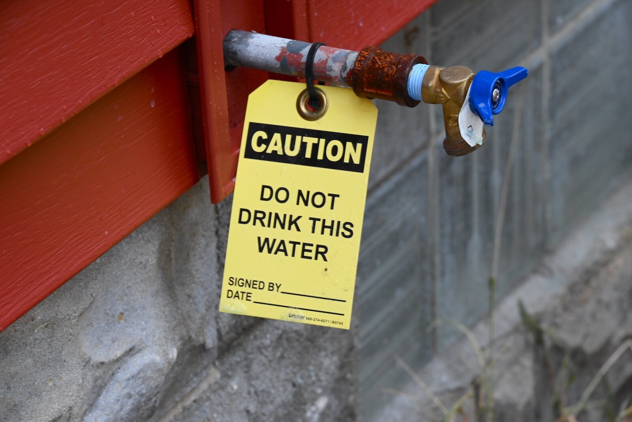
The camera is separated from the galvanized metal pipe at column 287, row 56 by 683mm.
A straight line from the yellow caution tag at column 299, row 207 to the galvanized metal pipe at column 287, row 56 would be 94mm long.
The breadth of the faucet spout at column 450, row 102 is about 23mm.
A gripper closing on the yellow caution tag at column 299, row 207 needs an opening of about 81mm.
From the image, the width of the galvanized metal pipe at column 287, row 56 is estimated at 21mm.
